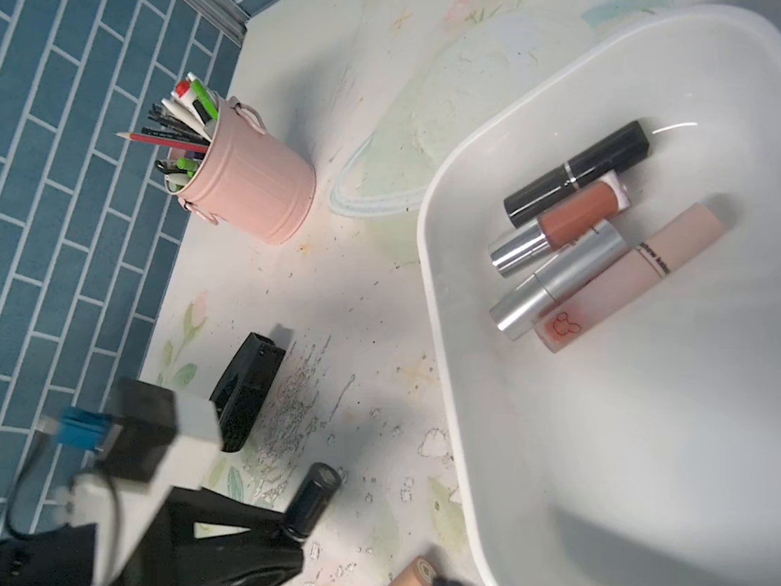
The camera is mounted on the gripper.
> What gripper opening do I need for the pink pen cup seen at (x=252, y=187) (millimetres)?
113 millimetres.
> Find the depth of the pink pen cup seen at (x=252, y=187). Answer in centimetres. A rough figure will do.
44 centimetres.
